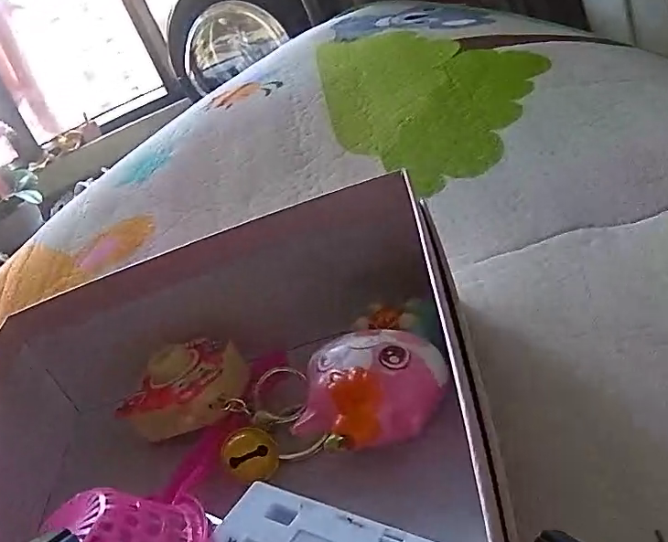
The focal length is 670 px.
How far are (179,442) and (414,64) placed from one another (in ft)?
1.058

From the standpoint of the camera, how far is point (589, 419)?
21.5cm

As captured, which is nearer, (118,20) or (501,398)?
(501,398)

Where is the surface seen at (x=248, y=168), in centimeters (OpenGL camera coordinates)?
(-5.8, 7.1, -46.6)

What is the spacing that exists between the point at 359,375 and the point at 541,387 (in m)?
0.068

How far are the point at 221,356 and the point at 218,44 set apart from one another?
1.629 m

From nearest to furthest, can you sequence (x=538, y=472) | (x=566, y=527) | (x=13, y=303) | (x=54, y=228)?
1. (x=566, y=527)
2. (x=538, y=472)
3. (x=13, y=303)
4. (x=54, y=228)

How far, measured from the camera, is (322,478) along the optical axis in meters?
0.226

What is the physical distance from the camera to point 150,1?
2.398 metres

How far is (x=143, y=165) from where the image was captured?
0.530 metres

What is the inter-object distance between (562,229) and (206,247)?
16.1 cm

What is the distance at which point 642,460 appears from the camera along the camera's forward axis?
19.3 cm

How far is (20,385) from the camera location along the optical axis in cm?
28.5

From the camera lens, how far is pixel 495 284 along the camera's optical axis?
0.293 metres

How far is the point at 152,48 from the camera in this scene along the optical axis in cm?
247.9

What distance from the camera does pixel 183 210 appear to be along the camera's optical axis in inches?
18.18

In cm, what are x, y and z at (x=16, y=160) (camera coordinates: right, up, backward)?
(-127.6, 48.4, -254.3)

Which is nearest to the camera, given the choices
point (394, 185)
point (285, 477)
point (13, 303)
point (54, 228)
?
point (285, 477)

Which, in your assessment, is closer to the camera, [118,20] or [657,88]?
[657,88]

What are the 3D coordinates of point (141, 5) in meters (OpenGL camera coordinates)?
(-0.712, 1.036, -2.397)

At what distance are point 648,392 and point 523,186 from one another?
0.149 meters

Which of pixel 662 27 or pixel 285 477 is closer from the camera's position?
pixel 285 477

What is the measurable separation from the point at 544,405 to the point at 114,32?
263.6 cm
